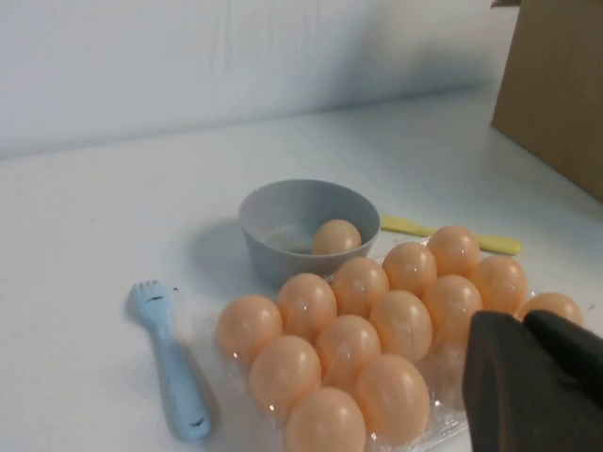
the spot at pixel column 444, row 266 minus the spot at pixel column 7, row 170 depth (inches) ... -7.8
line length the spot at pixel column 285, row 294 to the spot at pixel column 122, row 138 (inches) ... 16.1
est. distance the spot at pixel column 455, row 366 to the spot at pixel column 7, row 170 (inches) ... 20.7
